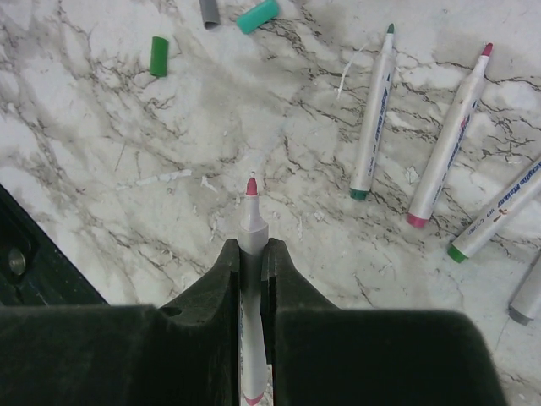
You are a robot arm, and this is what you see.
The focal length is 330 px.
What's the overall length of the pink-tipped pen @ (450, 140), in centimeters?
11.3 centimeters
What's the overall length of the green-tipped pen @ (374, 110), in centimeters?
11.1 centimeters
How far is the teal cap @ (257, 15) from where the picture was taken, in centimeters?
23.7 centimeters
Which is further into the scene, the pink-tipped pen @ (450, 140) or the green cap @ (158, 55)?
the green cap
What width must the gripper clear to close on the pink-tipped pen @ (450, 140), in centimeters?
1.3 centimeters
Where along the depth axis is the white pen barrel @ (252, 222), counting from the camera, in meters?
0.132 meters
